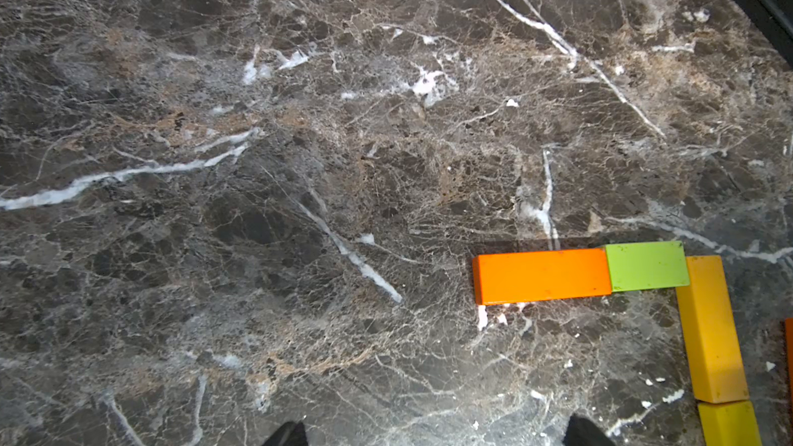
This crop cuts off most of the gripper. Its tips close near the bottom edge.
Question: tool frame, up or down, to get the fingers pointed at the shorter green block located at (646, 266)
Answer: down

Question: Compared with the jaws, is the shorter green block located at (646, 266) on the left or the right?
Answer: right

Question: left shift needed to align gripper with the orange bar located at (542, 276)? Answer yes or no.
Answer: no

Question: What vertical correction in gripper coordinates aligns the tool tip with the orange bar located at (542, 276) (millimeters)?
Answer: down 27 millimeters

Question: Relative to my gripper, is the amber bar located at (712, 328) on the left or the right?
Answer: right

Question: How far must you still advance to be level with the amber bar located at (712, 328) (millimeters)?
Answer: roughly 117 millimeters

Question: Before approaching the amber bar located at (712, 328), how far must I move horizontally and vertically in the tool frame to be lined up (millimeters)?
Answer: right 190 millimeters / down 64 millimeters

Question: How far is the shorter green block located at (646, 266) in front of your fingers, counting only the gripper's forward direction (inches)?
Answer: roughly 5.3 inches

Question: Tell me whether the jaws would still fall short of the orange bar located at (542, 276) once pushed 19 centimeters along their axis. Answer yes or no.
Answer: no

